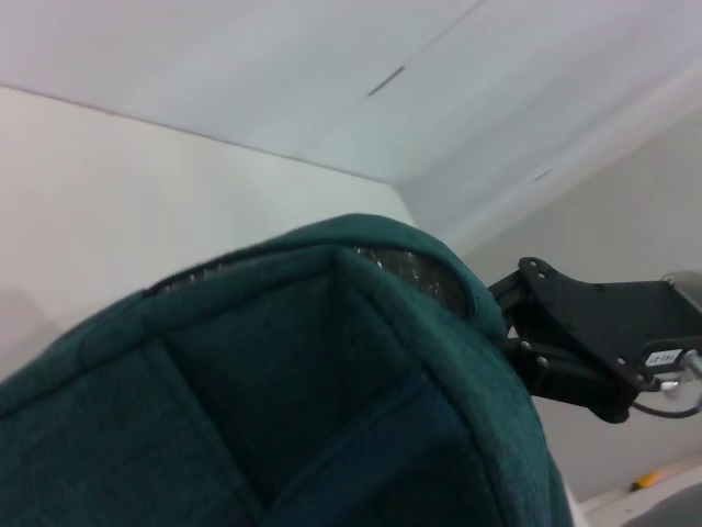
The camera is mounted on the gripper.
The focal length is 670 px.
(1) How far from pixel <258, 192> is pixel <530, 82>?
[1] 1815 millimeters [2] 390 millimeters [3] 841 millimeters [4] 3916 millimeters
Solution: 2
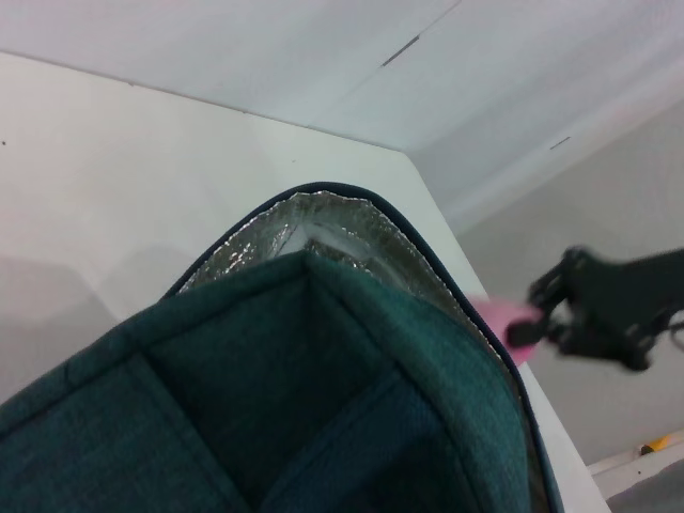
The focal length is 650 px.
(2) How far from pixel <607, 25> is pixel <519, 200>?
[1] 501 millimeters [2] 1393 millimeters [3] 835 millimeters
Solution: 3
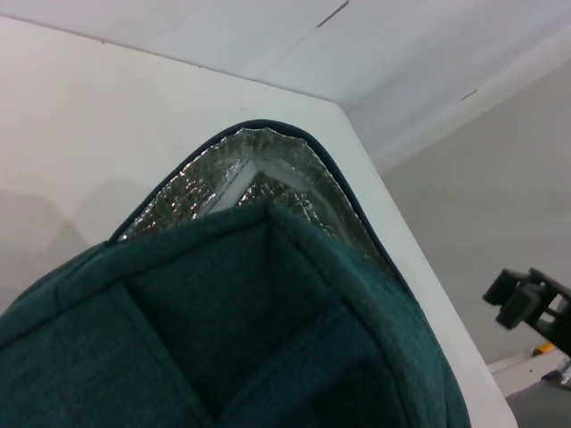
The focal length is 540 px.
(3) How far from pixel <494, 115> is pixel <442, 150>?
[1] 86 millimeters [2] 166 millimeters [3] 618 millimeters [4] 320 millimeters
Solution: 2
